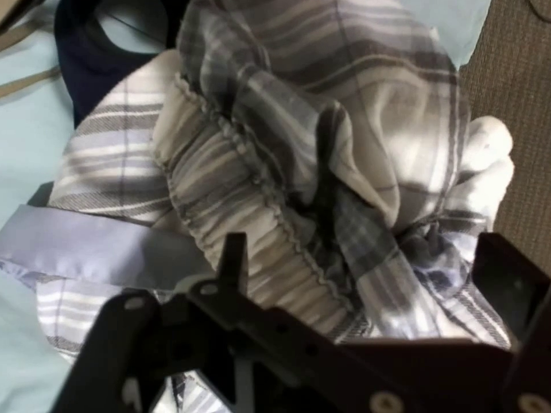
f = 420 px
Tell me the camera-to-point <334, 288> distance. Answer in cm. About 18.1 centimeters.
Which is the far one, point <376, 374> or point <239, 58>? Point <239, 58>.
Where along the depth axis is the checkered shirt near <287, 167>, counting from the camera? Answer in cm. About 17.7 centimeters.
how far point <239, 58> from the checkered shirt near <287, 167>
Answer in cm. About 4.9 centimeters.
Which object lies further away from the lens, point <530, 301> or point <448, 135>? Point <448, 135>.
